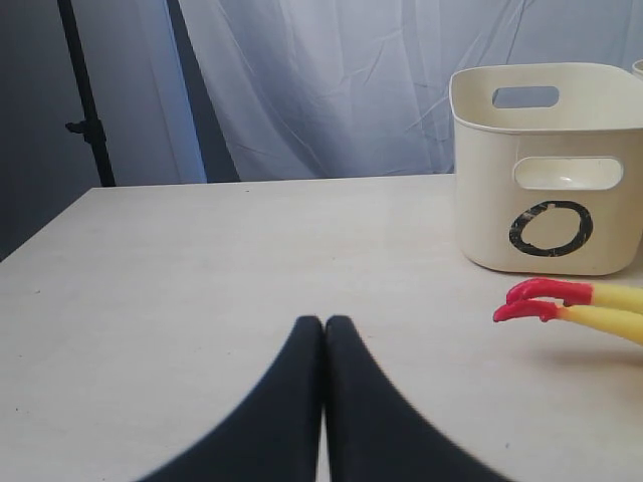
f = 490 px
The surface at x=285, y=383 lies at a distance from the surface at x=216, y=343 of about 35.2 cm.
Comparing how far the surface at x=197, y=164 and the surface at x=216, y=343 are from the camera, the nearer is the surface at x=216, y=343.
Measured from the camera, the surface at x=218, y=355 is 40.5 cm away.
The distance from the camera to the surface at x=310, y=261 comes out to 51.5 cm.
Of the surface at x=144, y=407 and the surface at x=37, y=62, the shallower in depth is the surface at x=144, y=407.
